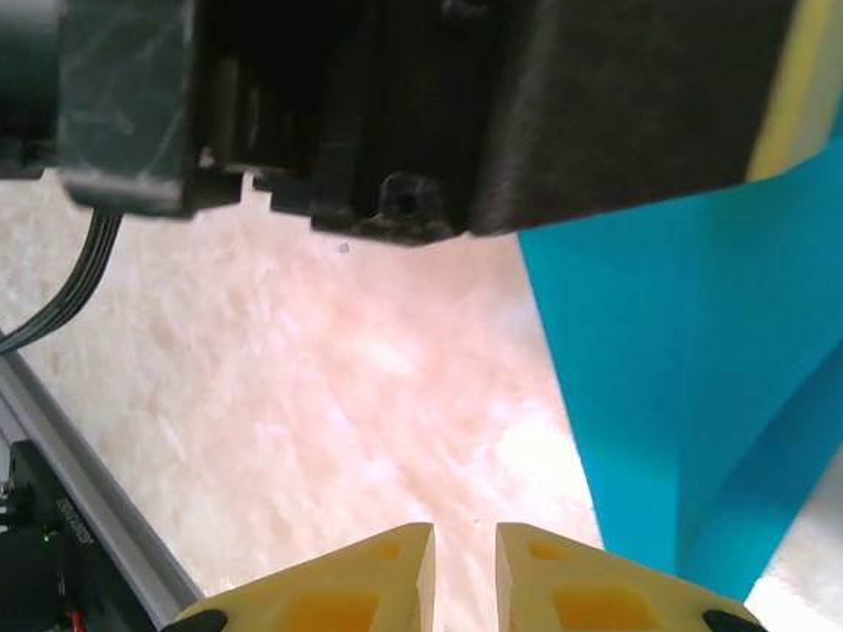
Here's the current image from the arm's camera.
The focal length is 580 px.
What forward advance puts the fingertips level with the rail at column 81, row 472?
19.6 centimetres
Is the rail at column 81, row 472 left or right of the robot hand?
left
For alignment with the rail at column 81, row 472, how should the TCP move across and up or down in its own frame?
left 22.3 centimetres, down 14.6 centimetres
